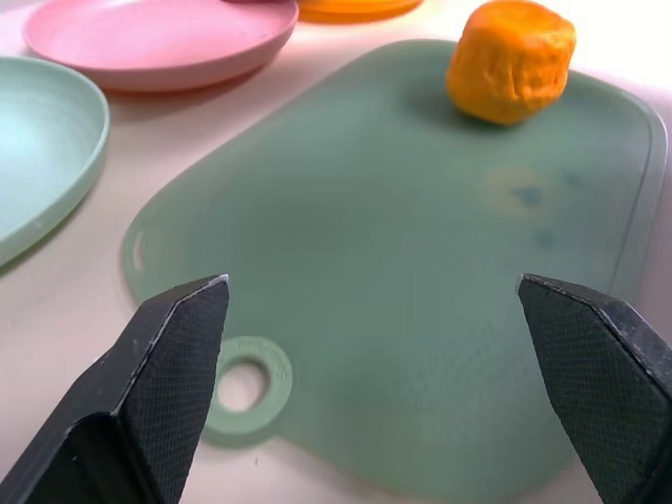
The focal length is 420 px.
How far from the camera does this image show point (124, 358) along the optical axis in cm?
6.4

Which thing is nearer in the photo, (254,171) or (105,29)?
(254,171)

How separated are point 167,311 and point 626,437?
0.079 m

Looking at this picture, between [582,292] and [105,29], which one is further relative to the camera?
[105,29]

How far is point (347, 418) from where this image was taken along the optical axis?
0.436 ft

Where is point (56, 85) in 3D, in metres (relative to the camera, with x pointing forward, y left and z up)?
(0.247, 0.169, 0.102)

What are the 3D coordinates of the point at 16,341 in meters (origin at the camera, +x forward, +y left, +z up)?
(0.153, 0.119, -0.033)

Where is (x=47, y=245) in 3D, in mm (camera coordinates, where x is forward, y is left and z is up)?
(185, 130, 4)

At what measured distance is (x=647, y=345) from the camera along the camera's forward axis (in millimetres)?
65

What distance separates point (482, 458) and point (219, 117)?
231 mm

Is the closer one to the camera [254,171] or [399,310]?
[399,310]

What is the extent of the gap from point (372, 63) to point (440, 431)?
268 mm

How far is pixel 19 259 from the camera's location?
17.9 cm

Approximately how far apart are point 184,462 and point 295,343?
0.263 feet

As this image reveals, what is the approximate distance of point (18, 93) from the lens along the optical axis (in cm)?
25.2

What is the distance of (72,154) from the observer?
0.724 ft

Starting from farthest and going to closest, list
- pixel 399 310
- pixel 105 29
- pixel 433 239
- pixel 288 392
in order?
pixel 105 29, pixel 433 239, pixel 399 310, pixel 288 392

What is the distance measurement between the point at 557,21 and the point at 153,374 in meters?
0.257

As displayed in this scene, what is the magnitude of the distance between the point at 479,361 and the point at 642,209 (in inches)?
5.15

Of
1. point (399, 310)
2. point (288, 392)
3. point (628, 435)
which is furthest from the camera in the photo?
point (399, 310)

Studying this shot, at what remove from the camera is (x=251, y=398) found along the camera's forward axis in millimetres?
137

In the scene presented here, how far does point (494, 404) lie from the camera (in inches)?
5.36

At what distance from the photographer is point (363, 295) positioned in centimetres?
16.7
